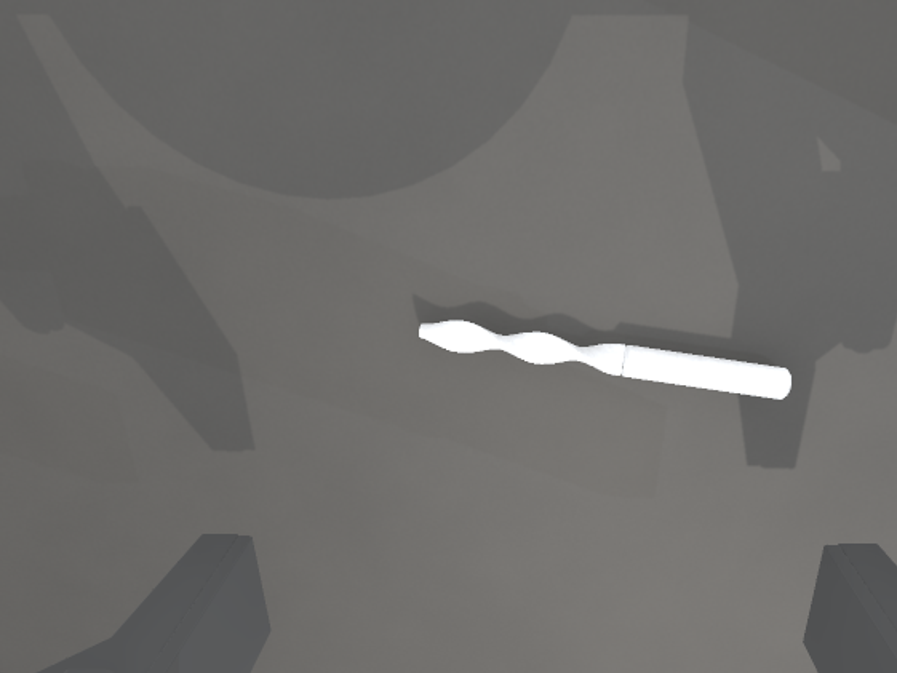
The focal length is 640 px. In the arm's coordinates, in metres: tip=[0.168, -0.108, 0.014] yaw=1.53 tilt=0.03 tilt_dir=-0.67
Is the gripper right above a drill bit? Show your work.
Drill bit: pixel (617, 360)
Where the gripper would land: (535, 501)
Offset right in the image ≈ 0.016 m
Offset up in the image ≈ 0.035 m
Image right, in the arm's axes = (cos(yaw), sin(yaw)) = (cos(1.53), sin(1.53)) = (0.041, 0.999)
Image up, in the arm's axes = (-sin(yaw), cos(yaw)) = (-0.999, 0.041)
Move = offset right × image right + offset up × image up = 0.016 × (0.041, 0.999) + 0.035 × (-0.999, 0.041) = (-0.034, 0.017) m
New position = tip + move = (0.168, -0.108) + (-0.034, 0.017) = (0.134, -0.091) m
Distance to move = √((-0.034)² + 0.017²) = 0.038 m
Lined up (within 0.02 m)? 0.038 ≥ 0.02, so no
